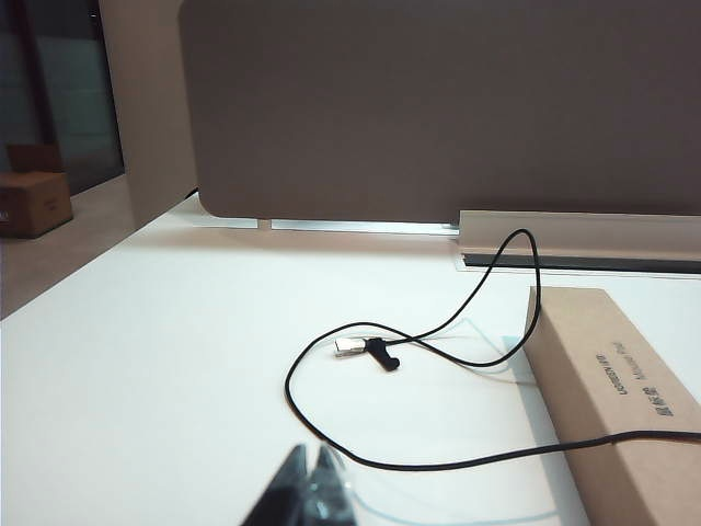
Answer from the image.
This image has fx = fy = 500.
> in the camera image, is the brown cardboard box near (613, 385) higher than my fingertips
Yes.
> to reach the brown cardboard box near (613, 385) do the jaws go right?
yes
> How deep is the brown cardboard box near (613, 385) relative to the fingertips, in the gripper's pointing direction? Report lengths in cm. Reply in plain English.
Approx. 18.1cm.
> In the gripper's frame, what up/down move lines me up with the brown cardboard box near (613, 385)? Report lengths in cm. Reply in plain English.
Move the gripper 14.5cm down.
